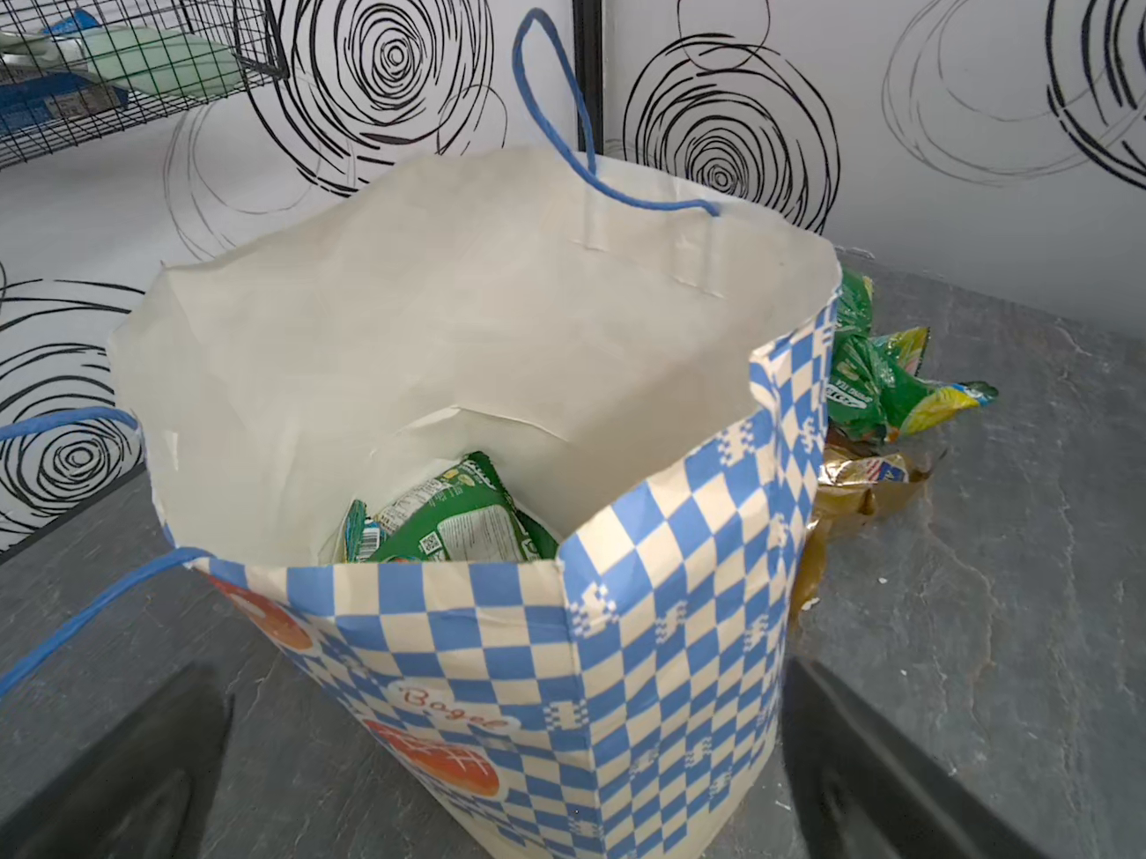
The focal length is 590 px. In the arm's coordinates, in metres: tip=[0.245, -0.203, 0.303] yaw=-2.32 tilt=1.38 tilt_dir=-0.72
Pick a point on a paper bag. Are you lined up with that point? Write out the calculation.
Paper bag: at (520, 318)
Going straight down, the gripper lands: below the picture
Error right in the picture ≈ -0.003 m
Error up in the picture ≈ 0.276 m
Picture right, in the arm's axes = (cos(yaw), sin(yaw)) = (cos(-2.32), sin(-2.32)) = (-0.681, -0.732)
Picture up, in the arm's axes = (-sin(yaw), cos(yaw)) = (0.732, -0.681)
Move = error right * picture right + error up * picture up = -0.003 * (-0.681, -0.732) + 0.276 * (0.732, -0.681) = (0.204, -0.186) m
Target = tip + move = (0.245, -0.203) + (0.204, -0.186) = (0.449, -0.389) m
Length of the move = sqrt(0.204^2 + (-0.186)^2) = 0.276 m
Lined up (within 0.02 m)? 0.276 >= 0.02, so no
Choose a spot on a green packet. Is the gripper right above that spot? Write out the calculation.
Green packet: at (454, 520)
Going straight down, the gripper lands: below the picture
Error right in the picture ≈ -0.066 m
Error up in the picture ≈ 0.223 m
Picture right, in the arm's axes = (cos(yaw), sin(yaw)) = (cos(-2.32), sin(-2.32)) = (-0.681, -0.732)
Picture up, in the arm's axes = (-sin(yaw), cos(yaw)) = (0.732, -0.681)
Move = error right * picture right + error up * picture up = -0.066 * (-0.681, -0.732) + 0.223 * (0.732, -0.681) = (0.208, -0.104) m
Target = tip + move = (0.245, -0.203) + (0.208, -0.104) = (0.453, -0.307) m
Length of the move = sqrt(0.208^2 + (-0.104)^2) = 0.233 m
Lined up (within 0.02 m)? 0.233 >= 0.02, so no
